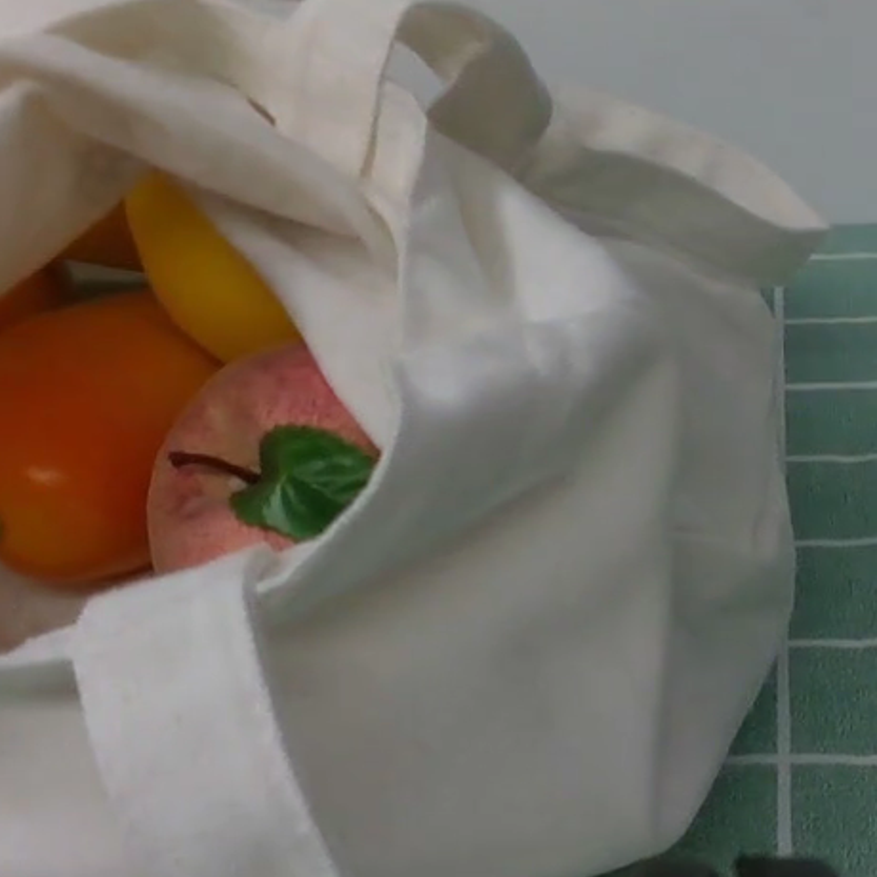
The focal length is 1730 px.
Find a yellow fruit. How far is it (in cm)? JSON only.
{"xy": [203, 277], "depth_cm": 37.2}
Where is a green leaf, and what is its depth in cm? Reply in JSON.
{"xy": [311, 464], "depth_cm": 34.3}
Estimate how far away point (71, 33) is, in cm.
32.4
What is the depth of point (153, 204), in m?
0.365
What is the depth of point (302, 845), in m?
0.226
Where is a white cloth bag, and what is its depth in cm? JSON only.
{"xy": [143, 816], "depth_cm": 22.3}
